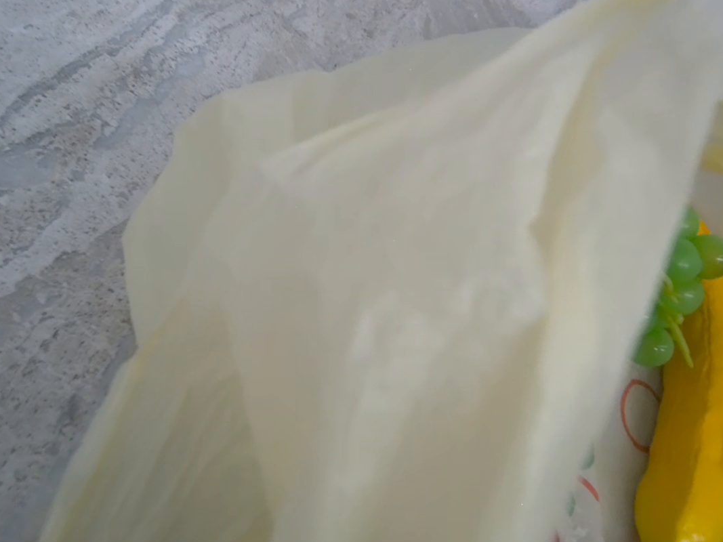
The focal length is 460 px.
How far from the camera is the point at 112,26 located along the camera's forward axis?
175mm

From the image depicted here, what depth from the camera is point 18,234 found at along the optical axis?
0.137m

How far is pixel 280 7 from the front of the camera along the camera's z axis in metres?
0.219

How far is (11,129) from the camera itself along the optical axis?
0.146 metres

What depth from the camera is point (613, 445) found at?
0.671 ft

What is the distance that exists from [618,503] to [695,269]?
0.309ft

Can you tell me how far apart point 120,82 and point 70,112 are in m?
0.023

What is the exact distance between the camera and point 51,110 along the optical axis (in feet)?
0.503

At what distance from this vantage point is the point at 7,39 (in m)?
0.155

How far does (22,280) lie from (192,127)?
79 millimetres

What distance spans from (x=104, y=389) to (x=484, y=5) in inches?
11.95

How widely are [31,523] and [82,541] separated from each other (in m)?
0.014

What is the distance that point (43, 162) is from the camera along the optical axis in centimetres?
14.6

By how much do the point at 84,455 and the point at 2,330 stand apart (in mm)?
42

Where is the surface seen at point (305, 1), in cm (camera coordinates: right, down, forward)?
(-3.0, -13.4, 22.8)

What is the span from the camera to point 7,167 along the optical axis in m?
0.141

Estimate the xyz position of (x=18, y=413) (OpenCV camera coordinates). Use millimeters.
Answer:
(-95, 37, 123)

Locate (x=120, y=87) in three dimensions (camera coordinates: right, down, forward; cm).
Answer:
(-9.5, -6.8, 16.8)
